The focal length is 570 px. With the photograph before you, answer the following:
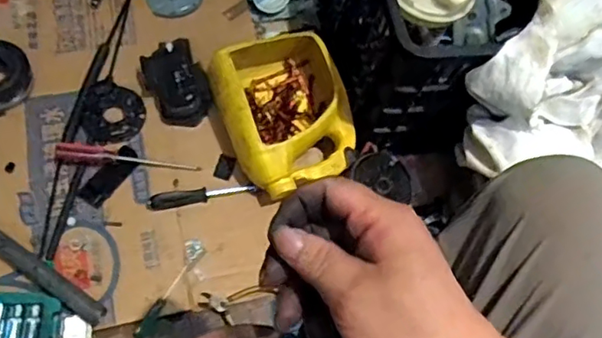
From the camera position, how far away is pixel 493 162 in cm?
72.8

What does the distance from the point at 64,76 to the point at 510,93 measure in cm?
66.2

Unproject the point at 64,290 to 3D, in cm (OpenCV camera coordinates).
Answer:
(-30.1, 15.6, 73.0)

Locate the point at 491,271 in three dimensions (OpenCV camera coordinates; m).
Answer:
(0.128, 0.069, 0.383)

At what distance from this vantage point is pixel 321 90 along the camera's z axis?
92.9cm

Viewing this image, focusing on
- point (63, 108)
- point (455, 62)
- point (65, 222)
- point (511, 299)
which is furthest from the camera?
point (63, 108)

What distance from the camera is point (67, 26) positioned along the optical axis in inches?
37.32

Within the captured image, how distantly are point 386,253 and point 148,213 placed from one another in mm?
600

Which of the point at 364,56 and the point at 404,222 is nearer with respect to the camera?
the point at 404,222

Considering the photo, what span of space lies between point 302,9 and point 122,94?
349 millimetres

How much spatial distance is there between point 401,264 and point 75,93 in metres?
0.755

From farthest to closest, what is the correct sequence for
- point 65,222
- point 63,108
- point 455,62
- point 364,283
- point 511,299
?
1. point 63,108
2. point 65,222
3. point 455,62
4. point 511,299
5. point 364,283

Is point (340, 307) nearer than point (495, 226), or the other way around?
point (340, 307)

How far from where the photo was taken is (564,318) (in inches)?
14.12

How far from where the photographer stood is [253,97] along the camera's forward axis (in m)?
0.883

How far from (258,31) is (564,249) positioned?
0.727m

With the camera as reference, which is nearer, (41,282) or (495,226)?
(495,226)

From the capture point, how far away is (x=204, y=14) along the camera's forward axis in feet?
3.215

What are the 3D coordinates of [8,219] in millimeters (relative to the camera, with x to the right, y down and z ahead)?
(-405, 70, 793)

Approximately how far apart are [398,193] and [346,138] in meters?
0.112

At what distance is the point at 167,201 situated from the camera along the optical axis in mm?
810

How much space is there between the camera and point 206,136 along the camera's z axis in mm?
879

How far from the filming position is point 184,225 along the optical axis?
2.666ft
